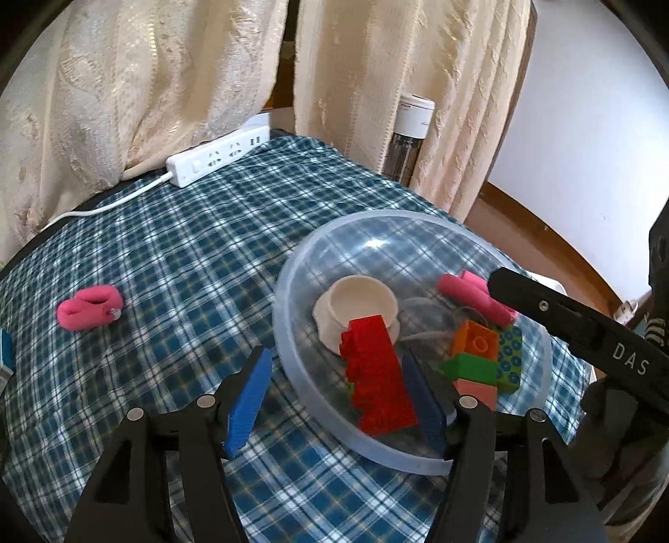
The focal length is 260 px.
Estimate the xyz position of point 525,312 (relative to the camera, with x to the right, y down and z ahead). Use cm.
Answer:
(9.9, 1.5, 10.7)

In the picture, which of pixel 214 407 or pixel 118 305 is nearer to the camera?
pixel 214 407

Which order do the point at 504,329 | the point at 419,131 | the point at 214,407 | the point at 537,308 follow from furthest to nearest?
the point at 419,131, the point at 504,329, the point at 537,308, the point at 214,407

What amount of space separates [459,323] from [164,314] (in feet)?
0.81

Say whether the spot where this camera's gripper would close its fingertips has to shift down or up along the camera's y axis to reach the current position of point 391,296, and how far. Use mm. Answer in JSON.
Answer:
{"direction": "up", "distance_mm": 25}

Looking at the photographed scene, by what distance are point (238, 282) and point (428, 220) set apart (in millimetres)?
190

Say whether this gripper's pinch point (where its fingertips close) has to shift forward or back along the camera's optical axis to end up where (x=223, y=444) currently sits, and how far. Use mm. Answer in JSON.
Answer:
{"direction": "back", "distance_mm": 73}

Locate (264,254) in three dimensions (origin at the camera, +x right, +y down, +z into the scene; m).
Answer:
(-0.064, -0.026, 0.226)

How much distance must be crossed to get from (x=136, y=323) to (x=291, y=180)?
25.8 cm

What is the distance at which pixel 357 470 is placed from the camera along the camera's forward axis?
0.12 metres

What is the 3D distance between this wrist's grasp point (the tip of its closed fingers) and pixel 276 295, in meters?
0.06

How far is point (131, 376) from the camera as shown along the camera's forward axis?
0.14m

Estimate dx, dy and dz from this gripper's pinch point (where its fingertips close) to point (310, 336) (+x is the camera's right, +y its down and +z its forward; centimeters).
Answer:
(-1.7, 0.3, 5.1)

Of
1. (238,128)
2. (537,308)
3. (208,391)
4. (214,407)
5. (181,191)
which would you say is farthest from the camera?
(238,128)

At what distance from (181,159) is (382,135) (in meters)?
0.38

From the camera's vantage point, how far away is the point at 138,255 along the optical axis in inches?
8.26

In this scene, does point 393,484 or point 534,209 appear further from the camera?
point 534,209

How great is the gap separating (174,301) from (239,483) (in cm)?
14.7

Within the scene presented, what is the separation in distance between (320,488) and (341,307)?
11.9 cm

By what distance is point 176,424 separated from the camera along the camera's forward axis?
6.2 cm

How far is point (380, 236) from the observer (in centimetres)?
26.2

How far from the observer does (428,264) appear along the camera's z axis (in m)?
0.25

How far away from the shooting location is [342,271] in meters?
0.23

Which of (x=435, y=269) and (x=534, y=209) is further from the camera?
(x=534, y=209)

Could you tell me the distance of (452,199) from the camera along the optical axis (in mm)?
1146

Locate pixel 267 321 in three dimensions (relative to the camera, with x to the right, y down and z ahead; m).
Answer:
(-0.050, 0.028, 0.184)

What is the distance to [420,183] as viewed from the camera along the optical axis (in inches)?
32.54
